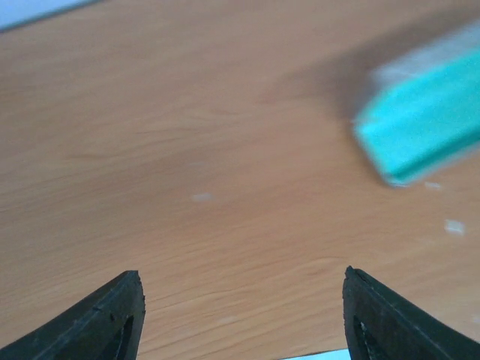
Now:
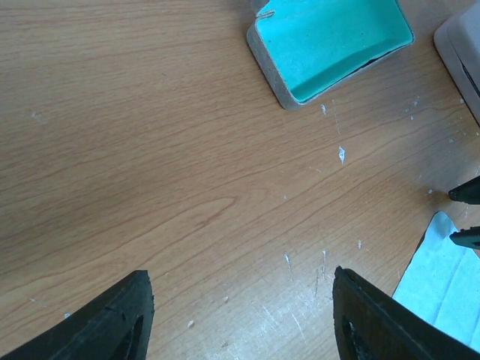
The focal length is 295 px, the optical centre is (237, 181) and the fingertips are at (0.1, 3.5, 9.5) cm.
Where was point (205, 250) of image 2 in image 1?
[315, 295]
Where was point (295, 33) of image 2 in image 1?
[402, 125]
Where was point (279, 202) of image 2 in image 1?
[382, 265]
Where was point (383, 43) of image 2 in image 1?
out of view
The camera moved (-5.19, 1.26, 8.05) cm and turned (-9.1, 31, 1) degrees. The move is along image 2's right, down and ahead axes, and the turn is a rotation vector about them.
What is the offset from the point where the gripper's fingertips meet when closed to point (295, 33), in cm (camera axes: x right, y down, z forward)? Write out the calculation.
In image 1: (402, 125)
Lens distortion: small
Corrected for the turn = (402, 125) rotated by (9.1, -31, -1) degrees = (229, 83)
Parallax in x = 229 - 295 = -66 px
Pixels from centre = 229 - 237 = -8 px
Depth = (focal length · move right - pixels from centre · move ahead) / parallax = (295 · (-5.19) - (-8) · 8.05) / (-66) = (-1531.05 - (-64.4)) / (-66) = -1466.65 / (-66) = 22.2 cm
Right of the camera = (x - centre x) · depth / focal length = (295 - 237) · 22.2 / 295 = 4.4 cm
Down from the camera = (y - centre y) · depth / focal length = (33 - 181) · 22.2 / 295 = -11.1 cm
From the fingertips = (right, down, depth) - fingertips = (4.4, -11.1, 22.2) - (0.1, 3.5, 9.5) = (4.3, -14.6, 12.7) cm
Would closing now pinch that exact spot? no
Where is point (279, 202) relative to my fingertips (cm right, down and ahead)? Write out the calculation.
In image 1: (382, 265)
Lens distortion: small
Corrected for the turn = (382, 265) rotated by (9.1, -31, -1) degrees = (211, 209)
Parallax in x = 211 - 279 = -68 px
Pixels from centre = 211 - 237 = -26 px
Depth = (focal length · move right - pixels from centre · move ahead) / parallax = (295 · (-5.19) - (-26) · 8.05) / (-68) = (-1531.05 - (-209.3)) / (-68) = -1321.75 / (-68) = 19.4 cm
Right of the camera = (x - centre x) · depth / focal length = (279 - 237) · 19.4 / 295 = 2.8 cm
Down from the camera = (y - centre y) · depth / focal length = (202 - 181) · 19.4 / 295 = 1.4 cm
From the fingertips = (right, down, depth) - fingertips = (2.8, 1.4, 19.4) - (0.1, 3.5, 9.5) = (2.7, -2.1, 9.9) cm
Would closing now pinch that exact spot? no
